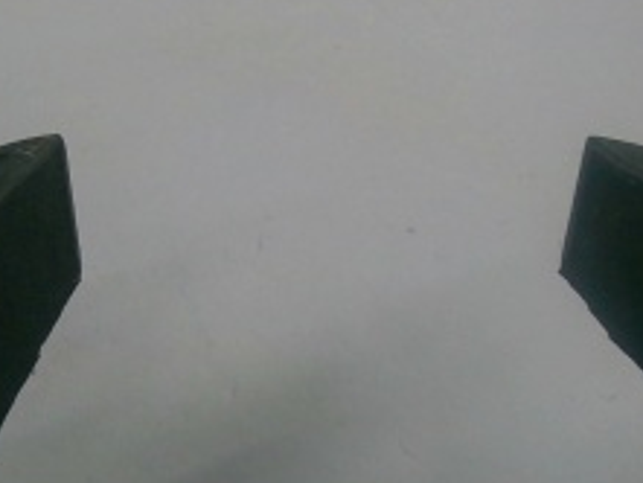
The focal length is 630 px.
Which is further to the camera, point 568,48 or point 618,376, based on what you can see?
point 568,48

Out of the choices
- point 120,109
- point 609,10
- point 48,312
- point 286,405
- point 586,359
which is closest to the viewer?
point 48,312

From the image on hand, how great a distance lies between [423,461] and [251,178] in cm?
8.7

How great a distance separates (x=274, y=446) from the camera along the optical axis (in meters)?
0.13

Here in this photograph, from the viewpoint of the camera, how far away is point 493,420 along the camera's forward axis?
140 millimetres

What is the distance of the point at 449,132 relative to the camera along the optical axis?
20.3 centimetres

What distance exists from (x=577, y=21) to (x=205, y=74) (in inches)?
6.35

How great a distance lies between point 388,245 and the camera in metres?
0.17

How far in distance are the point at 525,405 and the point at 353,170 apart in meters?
0.08

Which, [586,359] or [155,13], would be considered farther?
[155,13]

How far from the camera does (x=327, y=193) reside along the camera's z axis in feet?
0.58

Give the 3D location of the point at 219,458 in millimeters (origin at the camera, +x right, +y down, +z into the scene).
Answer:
(-20, 42, 125)

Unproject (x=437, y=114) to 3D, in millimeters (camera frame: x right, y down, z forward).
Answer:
(38, -42, 208)

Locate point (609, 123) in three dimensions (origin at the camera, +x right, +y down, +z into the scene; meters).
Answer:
(0.098, -0.041, 0.219)

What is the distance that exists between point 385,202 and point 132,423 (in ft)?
0.29

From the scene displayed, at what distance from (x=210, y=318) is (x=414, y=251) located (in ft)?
0.19

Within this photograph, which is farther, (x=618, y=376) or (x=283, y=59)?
(x=283, y=59)

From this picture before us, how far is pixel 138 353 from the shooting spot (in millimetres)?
136

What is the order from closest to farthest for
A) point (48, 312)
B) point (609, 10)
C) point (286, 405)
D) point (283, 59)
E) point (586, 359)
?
1. point (48, 312)
2. point (286, 405)
3. point (586, 359)
4. point (283, 59)
5. point (609, 10)

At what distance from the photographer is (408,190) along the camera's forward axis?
7.19 inches

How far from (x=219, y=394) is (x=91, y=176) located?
0.239 feet

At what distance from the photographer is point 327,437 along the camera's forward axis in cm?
13.1

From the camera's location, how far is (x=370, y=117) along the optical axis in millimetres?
202
